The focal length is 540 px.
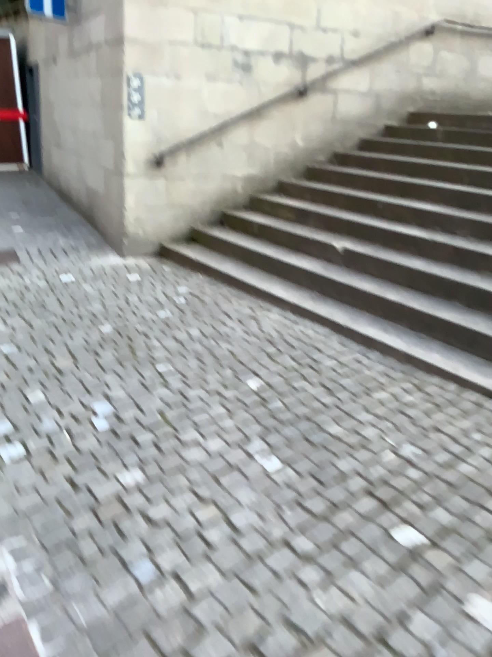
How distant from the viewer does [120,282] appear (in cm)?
457

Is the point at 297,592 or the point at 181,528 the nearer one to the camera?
the point at 297,592

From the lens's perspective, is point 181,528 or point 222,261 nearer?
point 181,528

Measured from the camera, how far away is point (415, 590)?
1.67m

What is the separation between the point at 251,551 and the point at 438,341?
2.01 meters

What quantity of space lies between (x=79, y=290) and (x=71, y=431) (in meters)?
2.13

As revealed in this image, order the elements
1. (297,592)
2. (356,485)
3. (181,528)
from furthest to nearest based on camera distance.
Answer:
(356,485) > (181,528) > (297,592)

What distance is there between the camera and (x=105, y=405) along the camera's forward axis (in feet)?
8.69

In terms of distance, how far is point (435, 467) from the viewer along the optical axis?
2.25 meters

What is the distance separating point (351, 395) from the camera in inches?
111

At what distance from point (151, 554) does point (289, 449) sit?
78 cm

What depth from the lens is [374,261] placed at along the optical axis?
13.7ft

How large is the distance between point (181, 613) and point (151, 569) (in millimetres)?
185

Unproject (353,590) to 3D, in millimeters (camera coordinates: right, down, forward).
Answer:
(334, 825, 1658)

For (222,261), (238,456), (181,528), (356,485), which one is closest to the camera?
(181,528)

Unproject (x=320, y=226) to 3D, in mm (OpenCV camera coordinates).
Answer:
(696, -880, 4988)

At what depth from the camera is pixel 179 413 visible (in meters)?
2.60

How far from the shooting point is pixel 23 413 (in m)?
2.55

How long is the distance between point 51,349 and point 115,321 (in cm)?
58

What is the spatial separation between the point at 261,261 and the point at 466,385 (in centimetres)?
216

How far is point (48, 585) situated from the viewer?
64.8 inches

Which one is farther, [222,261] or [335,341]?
[222,261]

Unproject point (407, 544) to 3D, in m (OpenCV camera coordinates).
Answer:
(0.55, 0.76, 1.83)
